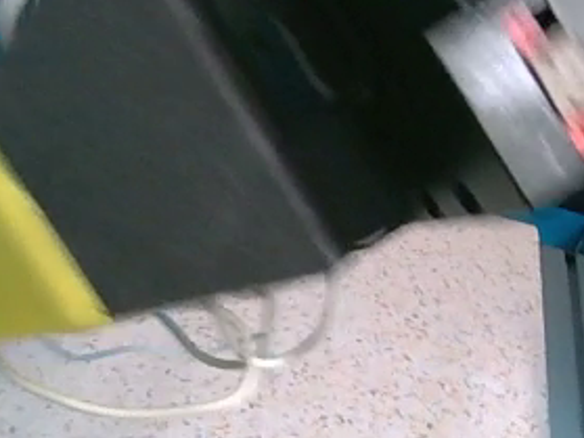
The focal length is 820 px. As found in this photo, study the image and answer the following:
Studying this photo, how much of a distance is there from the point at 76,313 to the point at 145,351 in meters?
0.318

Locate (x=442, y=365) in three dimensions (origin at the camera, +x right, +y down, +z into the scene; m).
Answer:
(0.083, 0.081, 0.449)

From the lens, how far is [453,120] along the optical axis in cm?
9.9

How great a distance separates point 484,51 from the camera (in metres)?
0.093

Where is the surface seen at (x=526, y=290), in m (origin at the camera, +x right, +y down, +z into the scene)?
(0.150, 0.046, 0.524)

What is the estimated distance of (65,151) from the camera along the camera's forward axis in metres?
0.107

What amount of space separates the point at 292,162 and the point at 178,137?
0.016 metres

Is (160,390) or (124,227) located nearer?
(124,227)

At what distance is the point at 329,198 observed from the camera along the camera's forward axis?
0.116 metres

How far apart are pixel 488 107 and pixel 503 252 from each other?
477 millimetres

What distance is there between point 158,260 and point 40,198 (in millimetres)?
17

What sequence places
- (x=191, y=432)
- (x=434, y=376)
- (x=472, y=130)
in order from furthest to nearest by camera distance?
(x=434, y=376) > (x=191, y=432) > (x=472, y=130)

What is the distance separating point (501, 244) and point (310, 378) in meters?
0.204

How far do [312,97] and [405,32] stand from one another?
0.68 inches

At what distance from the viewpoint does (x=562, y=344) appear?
49.5 centimetres

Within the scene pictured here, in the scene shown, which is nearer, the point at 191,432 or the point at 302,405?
the point at 191,432

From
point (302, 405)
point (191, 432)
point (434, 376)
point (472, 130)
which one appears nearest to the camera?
point (472, 130)

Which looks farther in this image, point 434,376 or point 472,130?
point 434,376

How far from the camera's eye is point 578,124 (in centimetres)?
9.7

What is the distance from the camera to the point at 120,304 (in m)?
0.108

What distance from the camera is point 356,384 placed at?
16.77 inches

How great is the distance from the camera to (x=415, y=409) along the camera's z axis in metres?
0.418

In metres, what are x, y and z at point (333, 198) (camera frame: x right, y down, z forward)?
(0.006, -0.003, 0.116)
